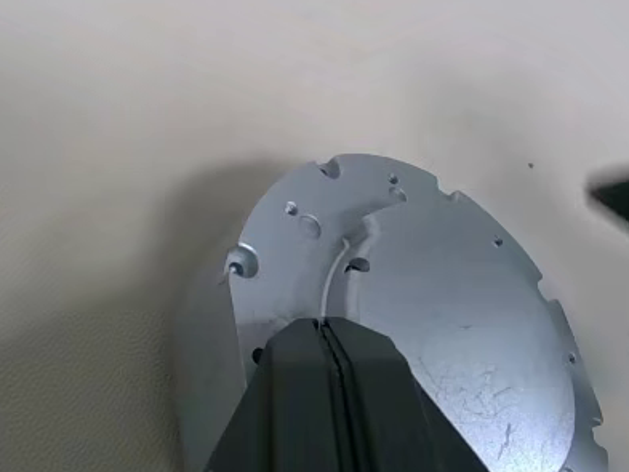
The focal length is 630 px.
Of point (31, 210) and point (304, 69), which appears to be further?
point (304, 69)

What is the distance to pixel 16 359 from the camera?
111 mm

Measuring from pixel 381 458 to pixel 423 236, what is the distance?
0.08 m

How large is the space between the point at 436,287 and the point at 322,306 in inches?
1.09

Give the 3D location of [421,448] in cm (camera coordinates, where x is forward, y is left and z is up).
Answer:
(6.3, -1.1, -2.2)

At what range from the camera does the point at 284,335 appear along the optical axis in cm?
9.3

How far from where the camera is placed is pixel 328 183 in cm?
13.2

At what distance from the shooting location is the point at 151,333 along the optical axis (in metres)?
0.13

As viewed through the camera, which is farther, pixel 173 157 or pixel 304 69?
pixel 304 69

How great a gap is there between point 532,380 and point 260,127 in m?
0.10

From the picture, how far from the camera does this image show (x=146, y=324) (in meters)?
0.13

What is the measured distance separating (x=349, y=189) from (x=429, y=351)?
0.124 ft

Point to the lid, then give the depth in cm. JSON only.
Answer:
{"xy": [445, 317], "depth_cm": 12.4}

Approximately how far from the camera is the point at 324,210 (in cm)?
12.7

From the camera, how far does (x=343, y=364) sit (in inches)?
2.98

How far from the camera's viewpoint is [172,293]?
0.14 m

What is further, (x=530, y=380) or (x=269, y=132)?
(x=269, y=132)

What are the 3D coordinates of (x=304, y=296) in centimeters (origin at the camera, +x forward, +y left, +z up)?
(11.1, 0.2, -1.1)
